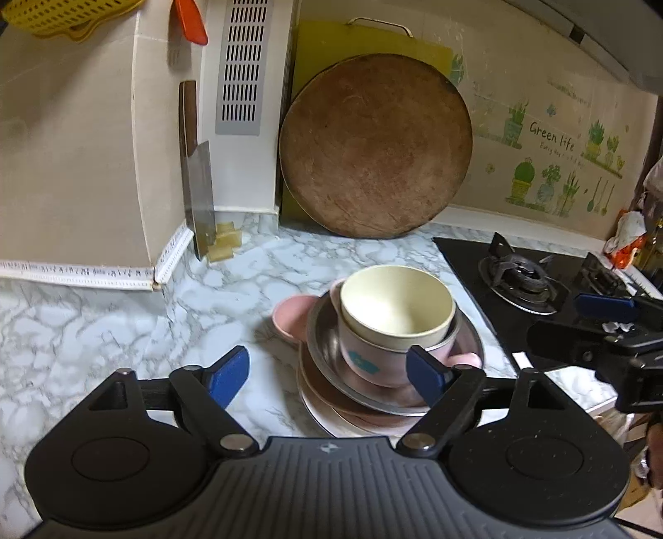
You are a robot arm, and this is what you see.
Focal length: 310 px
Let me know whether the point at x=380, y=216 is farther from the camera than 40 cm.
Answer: Yep
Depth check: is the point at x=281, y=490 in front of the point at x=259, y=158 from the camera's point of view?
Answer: Yep
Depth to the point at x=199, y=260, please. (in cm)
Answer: 51
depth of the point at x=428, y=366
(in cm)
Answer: 12
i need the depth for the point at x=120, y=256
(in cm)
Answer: 34
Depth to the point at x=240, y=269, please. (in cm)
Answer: 51
